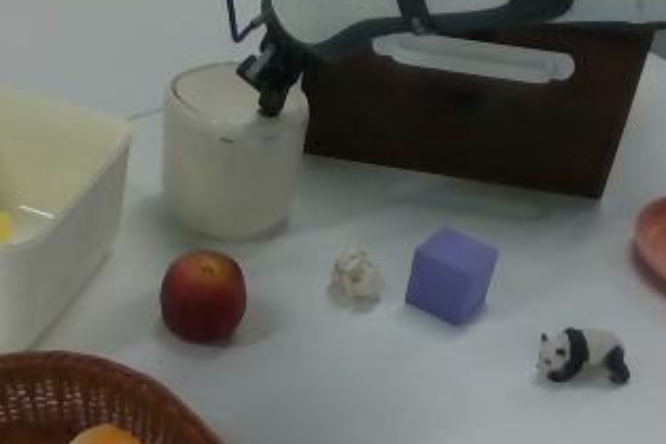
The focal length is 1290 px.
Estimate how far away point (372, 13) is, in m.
0.883
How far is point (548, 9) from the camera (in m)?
0.791
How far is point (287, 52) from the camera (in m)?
1.148
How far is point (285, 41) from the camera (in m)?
1.133
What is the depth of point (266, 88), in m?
1.166
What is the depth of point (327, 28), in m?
0.915
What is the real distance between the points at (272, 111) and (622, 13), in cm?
49.3
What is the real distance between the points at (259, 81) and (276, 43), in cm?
3.7
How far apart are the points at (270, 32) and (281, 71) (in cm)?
6.1
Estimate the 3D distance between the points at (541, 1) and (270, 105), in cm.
46.2
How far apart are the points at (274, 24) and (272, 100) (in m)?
0.117
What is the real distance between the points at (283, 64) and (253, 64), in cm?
3.3
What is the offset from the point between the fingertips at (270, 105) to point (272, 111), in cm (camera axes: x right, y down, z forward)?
0.2, 0.7, -0.9
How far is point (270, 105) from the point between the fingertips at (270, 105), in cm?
2.2
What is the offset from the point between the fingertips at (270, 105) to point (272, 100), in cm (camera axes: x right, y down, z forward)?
0.1, -0.2, -2.6
